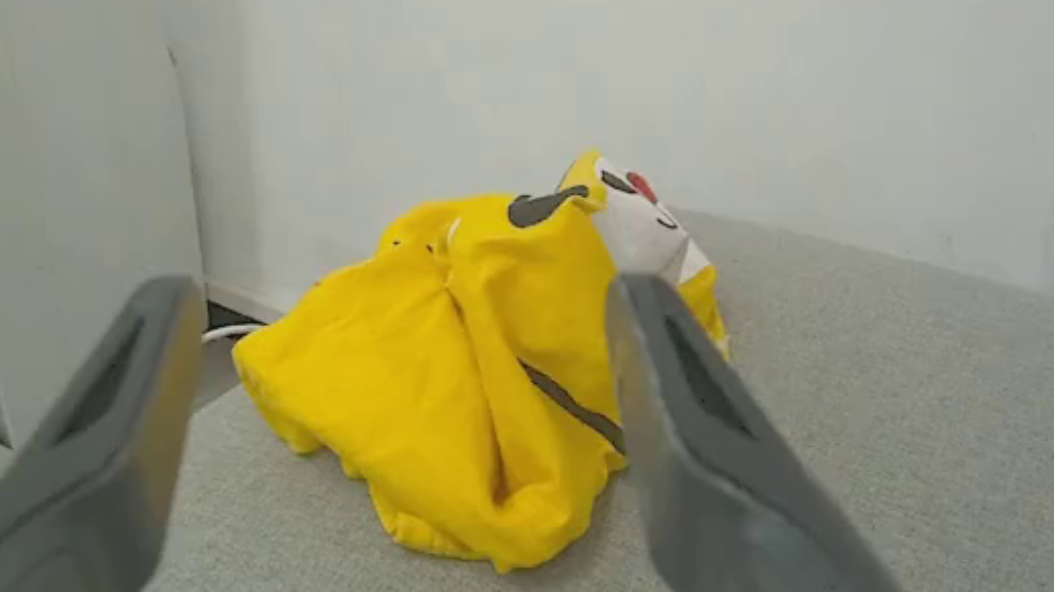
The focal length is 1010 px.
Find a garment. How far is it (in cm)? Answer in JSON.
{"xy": [432, 365], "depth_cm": 34.8}
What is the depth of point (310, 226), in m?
1.065
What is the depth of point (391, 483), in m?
0.328
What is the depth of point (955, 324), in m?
0.445
